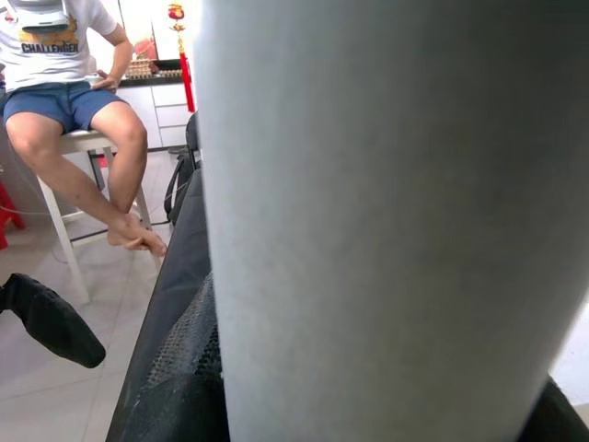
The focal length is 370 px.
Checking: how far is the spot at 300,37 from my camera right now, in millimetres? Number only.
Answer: 40
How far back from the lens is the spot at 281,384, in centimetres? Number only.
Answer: 6.0
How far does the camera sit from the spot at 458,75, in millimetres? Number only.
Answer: 38
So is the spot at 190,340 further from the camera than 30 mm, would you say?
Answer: yes
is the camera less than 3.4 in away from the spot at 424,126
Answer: yes
